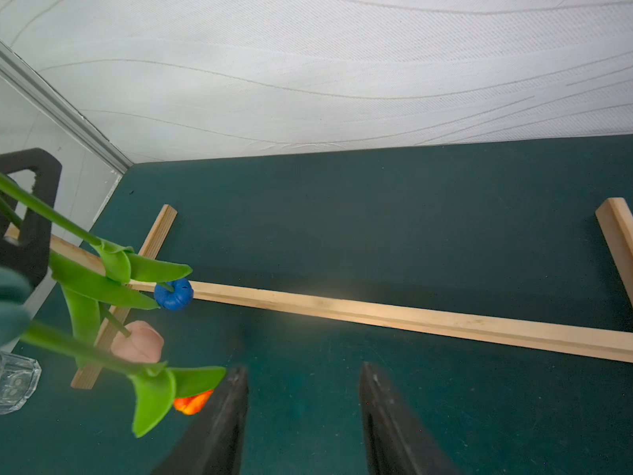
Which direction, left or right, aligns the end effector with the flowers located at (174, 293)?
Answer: Easy: left.
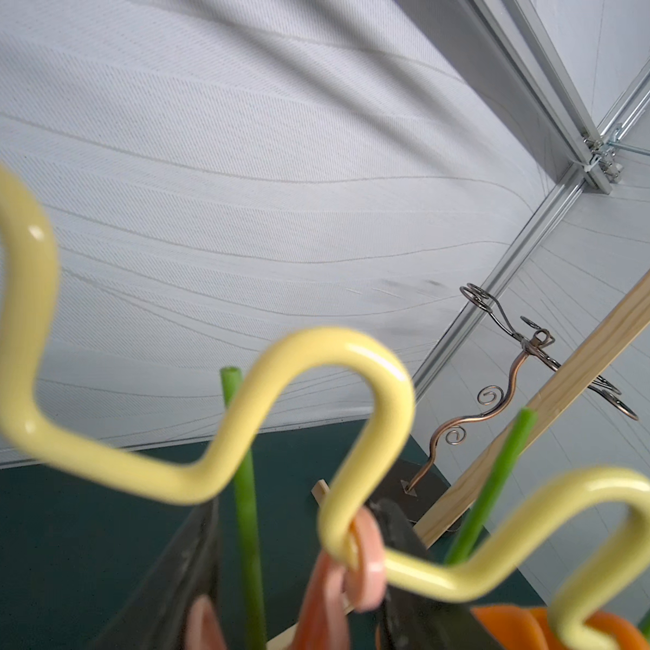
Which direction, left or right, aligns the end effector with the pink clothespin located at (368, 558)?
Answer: Easy: right.
